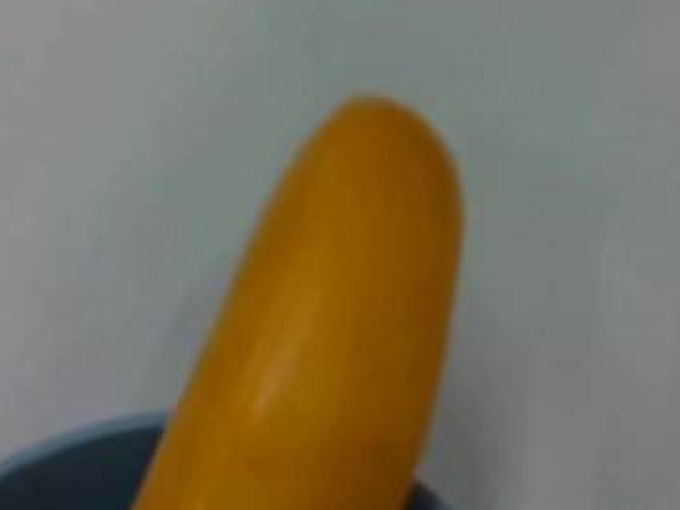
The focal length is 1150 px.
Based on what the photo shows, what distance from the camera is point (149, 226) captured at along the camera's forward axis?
1.130ft

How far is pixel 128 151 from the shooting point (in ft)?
1.184

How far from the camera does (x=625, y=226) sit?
316mm

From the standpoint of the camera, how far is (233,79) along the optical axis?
14.51 inches

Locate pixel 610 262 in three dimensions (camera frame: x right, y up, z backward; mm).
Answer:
(71, -2, -311)

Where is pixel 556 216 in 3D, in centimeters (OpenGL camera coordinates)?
(5.9, 1.1, -32.1)

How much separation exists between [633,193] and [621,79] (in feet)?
0.131

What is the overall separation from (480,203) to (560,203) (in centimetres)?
2.2

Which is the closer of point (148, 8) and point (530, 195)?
point (530, 195)

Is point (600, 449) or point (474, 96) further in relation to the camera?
point (474, 96)

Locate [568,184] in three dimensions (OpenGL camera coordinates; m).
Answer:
(0.063, 0.020, -0.326)

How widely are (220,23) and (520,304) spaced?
0.146 metres

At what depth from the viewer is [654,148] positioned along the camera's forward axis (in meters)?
0.327

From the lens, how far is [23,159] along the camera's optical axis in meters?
0.367

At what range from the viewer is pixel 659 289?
0.998ft

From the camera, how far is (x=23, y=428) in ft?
1.036

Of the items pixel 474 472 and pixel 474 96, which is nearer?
pixel 474 472

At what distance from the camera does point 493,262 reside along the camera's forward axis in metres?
0.317

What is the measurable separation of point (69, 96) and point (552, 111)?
15.7 centimetres

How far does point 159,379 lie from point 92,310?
0.108 feet

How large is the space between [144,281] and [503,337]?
104 mm
